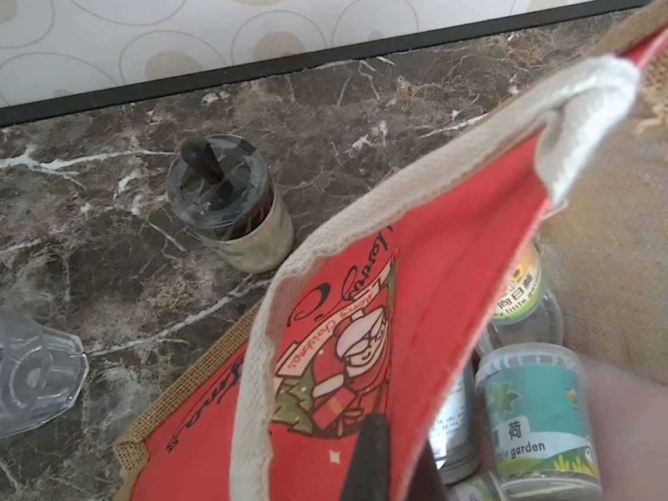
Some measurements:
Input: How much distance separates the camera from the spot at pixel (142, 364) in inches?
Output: I'd estimate 13.6in.
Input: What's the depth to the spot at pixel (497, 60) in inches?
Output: Looks like 15.8in.
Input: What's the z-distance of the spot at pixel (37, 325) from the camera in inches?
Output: The camera is 11.9in from the spot at pixel (37, 325).
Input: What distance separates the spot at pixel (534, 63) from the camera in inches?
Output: The camera is 15.6in from the spot at pixel (534, 63).
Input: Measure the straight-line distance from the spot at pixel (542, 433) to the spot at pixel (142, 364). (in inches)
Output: Somewhere around 11.6in.
